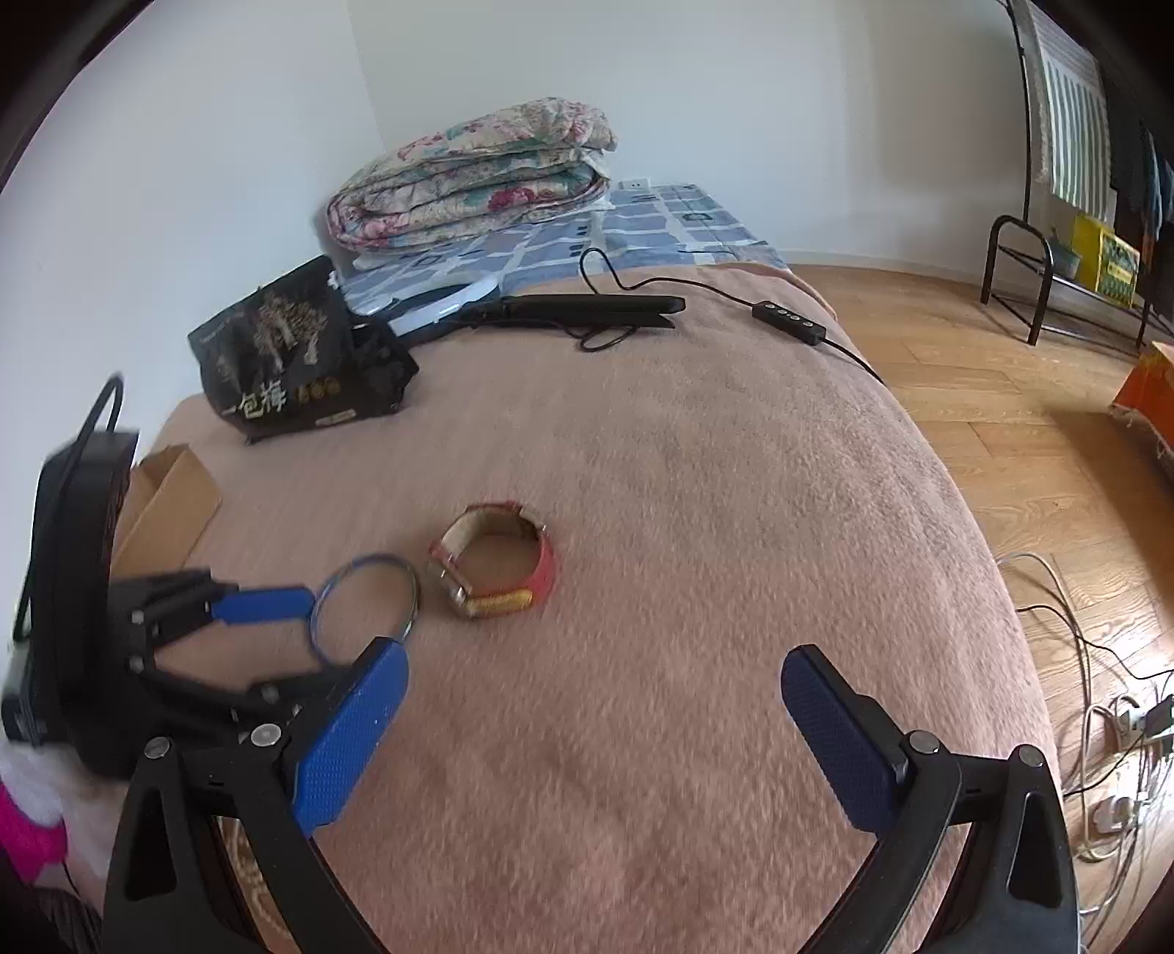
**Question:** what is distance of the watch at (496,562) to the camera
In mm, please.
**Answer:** Around 213 millimetres.

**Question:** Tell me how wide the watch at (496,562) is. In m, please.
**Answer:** Roughly 0.053 metres.

